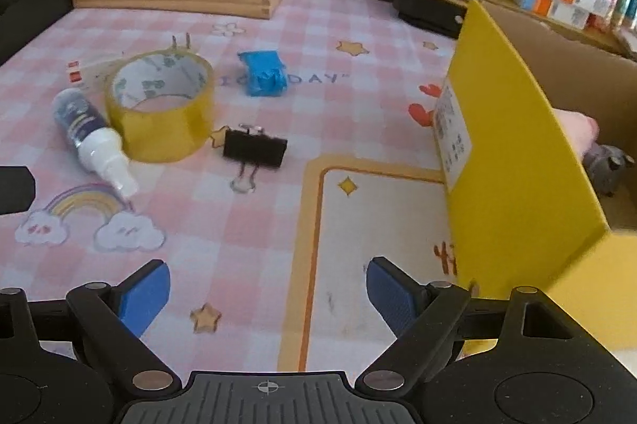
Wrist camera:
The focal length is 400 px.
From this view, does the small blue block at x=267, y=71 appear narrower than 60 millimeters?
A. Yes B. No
A.
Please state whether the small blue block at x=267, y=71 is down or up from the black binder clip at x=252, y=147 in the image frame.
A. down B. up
B.
